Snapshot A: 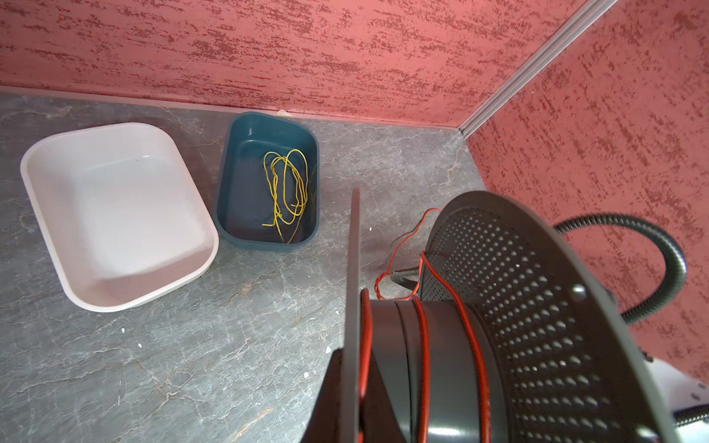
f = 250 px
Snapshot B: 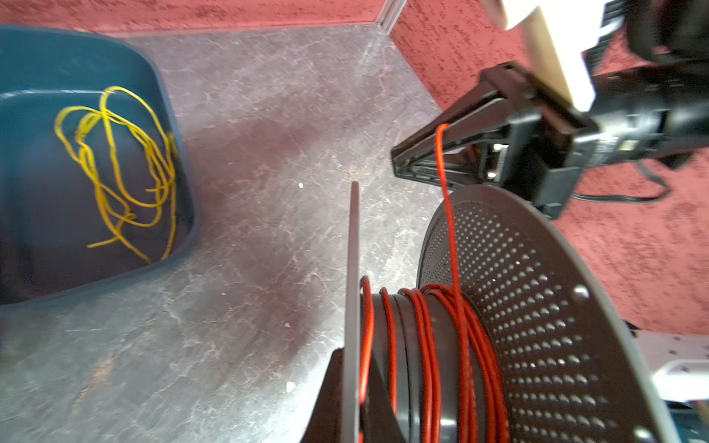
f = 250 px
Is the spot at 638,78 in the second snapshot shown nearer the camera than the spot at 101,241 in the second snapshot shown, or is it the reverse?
The spot at 638,78 in the second snapshot shown.
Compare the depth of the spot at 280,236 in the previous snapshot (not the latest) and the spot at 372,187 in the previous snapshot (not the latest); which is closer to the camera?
The spot at 280,236 in the previous snapshot (not the latest).
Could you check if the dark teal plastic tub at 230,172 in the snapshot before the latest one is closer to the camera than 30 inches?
Yes.
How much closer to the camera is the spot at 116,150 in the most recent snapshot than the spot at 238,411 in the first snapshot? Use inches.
2.9 inches.
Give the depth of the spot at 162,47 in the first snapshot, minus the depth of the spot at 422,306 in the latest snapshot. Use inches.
11.3 inches.
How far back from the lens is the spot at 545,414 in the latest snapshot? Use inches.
Approximately 3.2 inches.
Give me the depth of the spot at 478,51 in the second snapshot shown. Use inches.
Approximately 22.8 inches.
